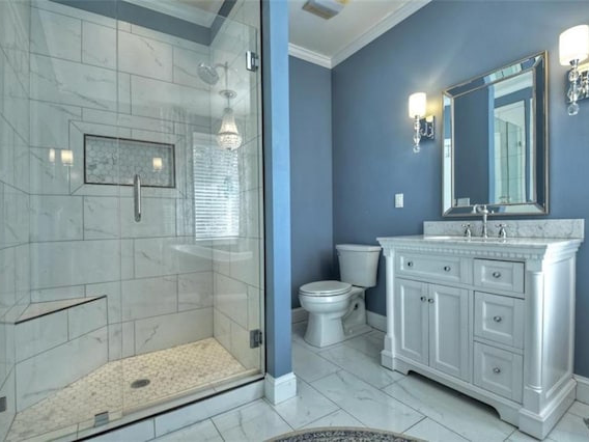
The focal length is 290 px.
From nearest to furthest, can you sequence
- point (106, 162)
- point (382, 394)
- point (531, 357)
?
point (531, 357) → point (382, 394) → point (106, 162)

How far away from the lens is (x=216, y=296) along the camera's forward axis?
7.20 feet

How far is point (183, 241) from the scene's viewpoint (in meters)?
2.15

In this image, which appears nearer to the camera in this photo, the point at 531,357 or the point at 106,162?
the point at 531,357

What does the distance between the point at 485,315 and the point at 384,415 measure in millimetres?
690

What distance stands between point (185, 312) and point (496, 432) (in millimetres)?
1956

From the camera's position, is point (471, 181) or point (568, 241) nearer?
point (568, 241)

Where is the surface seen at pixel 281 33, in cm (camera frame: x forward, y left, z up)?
(159, 8, 104)

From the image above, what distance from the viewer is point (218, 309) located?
2151mm

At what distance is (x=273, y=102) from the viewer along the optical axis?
1.56 meters

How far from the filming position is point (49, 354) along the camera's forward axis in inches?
59.5

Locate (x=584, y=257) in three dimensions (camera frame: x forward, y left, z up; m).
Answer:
(1.48, -1.46, -0.18)

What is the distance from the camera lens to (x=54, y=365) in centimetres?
153

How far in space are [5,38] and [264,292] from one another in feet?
5.53

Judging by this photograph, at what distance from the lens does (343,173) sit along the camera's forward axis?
2850mm

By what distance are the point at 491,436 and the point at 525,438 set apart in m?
0.14

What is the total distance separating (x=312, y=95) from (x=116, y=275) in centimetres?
233

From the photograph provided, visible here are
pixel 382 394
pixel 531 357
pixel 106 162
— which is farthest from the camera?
pixel 106 162

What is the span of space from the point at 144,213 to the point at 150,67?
1.07 meters

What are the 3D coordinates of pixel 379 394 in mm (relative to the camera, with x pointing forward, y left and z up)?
(1572, -456, -945)

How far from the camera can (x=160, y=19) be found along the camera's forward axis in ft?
6.91

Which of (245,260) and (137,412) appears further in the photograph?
(245,260)

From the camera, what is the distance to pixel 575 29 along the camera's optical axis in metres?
1.37
